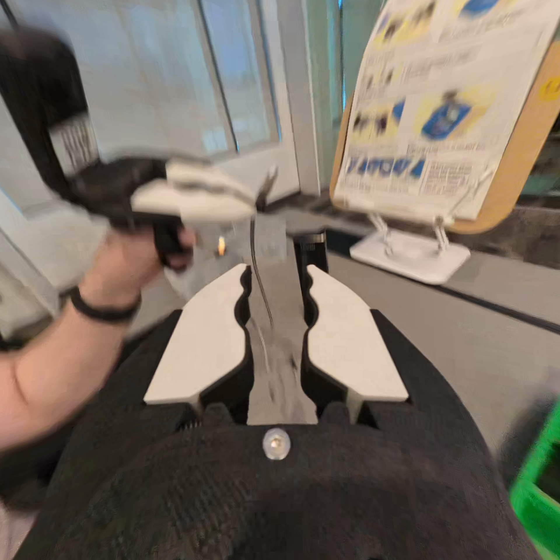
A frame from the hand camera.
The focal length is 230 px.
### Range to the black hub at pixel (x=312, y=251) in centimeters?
roughly 37 centimeters

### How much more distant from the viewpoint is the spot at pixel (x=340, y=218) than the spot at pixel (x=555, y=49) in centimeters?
roughly 236 centimeters

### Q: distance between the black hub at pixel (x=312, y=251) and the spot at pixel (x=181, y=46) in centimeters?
roughly 323 centimeters

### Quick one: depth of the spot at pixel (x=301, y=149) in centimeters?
roughly 340 centimeters

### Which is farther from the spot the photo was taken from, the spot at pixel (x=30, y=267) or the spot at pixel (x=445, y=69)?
the spot at pixel (x=30, y=267)

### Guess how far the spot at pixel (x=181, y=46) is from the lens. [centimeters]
roughly 237 centimeters

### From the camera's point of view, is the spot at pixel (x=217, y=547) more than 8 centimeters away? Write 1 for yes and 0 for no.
0

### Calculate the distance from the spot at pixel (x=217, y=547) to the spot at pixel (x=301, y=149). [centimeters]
roughly 389 centimeters

